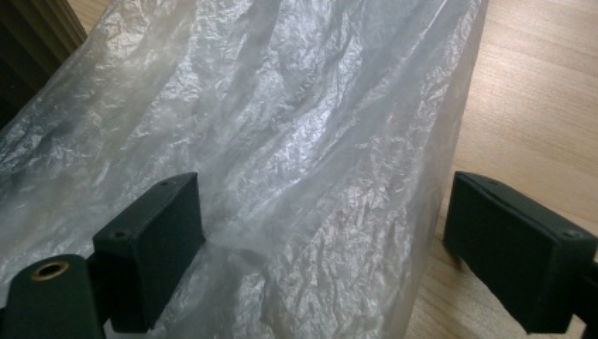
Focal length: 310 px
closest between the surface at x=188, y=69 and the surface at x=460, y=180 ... the surface at x=460, y=180
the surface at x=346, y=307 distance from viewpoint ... 91 millimeters
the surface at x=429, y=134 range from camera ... 116 millimeters
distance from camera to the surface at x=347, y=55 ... 141 millimeters
